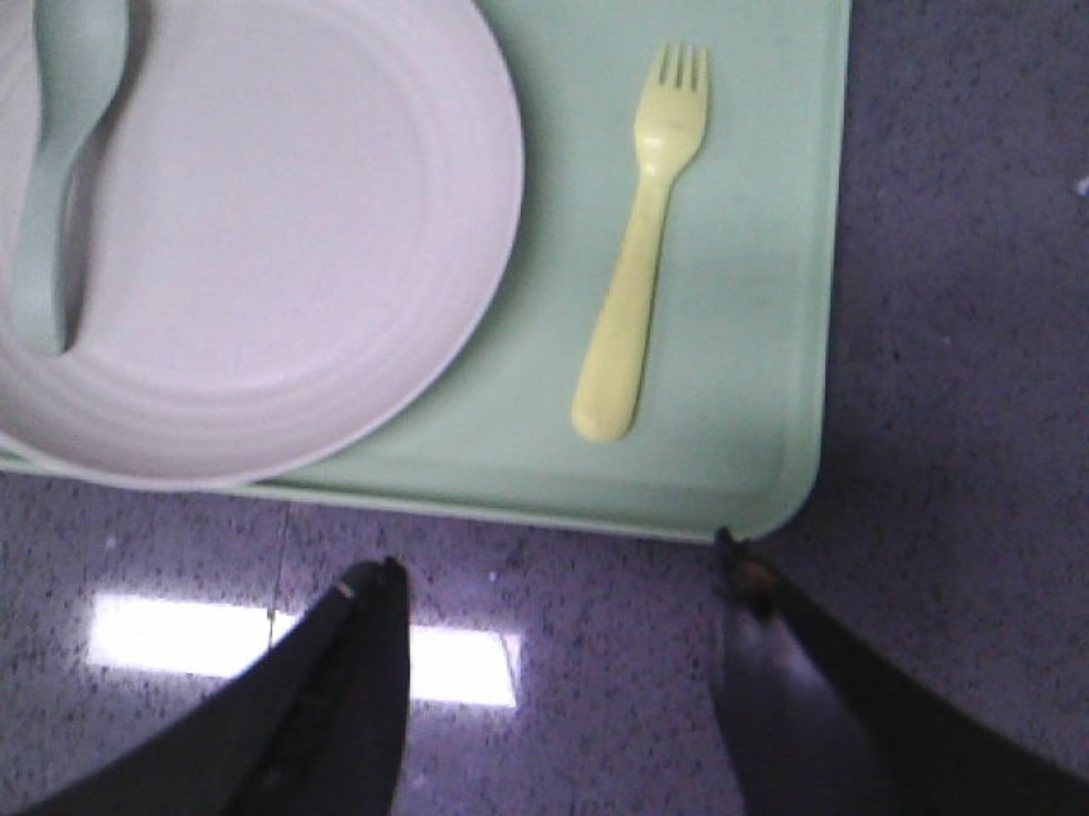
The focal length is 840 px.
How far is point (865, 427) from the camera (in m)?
0.304
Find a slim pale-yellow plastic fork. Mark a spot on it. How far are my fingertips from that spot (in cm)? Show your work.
Where the fingertips would meet: pixel (560, 618), depth ~ 11.7 cm
Slim pale-yellow plastic fork: pixel (671, 118), depth ~ 31.2 cm
Forward = object depth - fingertip depth = 31.2 - 11.7 = 19.5 cm
Right of the fingertips ~ 4.6 cm
Down from the fingertips ~ -13.2 cm
Distance = sqrt(forward**2 + right**2 + down**2) = sqrt(19.5**2 + 4.6**2 + (-13.2)**2) = 24.0 cm
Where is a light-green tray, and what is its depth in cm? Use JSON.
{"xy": [720, 451], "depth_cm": 30.1}
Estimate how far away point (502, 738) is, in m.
0.291
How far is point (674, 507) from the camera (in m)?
0.299
